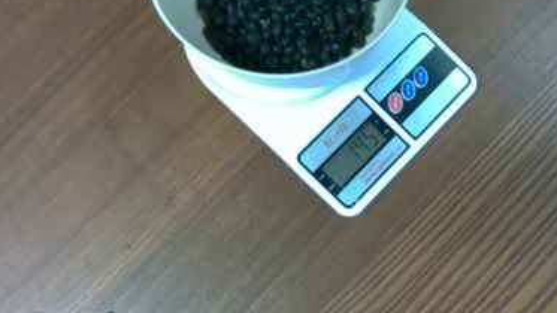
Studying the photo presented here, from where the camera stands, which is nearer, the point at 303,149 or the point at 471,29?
the point at 303,149

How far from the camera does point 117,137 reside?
402 mm

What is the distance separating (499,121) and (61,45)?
35.7 centimetres

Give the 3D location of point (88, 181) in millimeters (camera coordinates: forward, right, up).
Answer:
(397, -142, -19)

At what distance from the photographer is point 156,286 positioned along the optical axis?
0.373 meters

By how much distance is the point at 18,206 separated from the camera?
0.399m

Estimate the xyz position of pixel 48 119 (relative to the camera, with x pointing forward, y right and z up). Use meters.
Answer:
(0.412, -0.176, 0.028)

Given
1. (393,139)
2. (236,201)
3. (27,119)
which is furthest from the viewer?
(27,119)

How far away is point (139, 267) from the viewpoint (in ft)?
1.240

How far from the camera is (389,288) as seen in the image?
0.351 m

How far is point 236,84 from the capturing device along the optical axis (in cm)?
35.4

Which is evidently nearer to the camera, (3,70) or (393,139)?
(393,139)

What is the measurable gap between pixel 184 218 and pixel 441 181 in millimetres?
199

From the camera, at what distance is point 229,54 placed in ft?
1.153

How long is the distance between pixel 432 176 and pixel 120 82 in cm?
25.8

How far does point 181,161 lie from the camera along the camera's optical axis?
0.391 metres

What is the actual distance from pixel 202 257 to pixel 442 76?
0.748 feet

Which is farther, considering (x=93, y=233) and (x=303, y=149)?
(x=93, y=233)

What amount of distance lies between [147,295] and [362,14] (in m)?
0.259

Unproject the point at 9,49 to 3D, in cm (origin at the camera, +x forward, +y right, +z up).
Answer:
(42.9, -21.2, 8.5)

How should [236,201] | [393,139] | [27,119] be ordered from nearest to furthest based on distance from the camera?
[393,139] < [236,201] < [27,119]

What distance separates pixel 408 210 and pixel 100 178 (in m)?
0.237

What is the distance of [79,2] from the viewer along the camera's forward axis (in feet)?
1.413
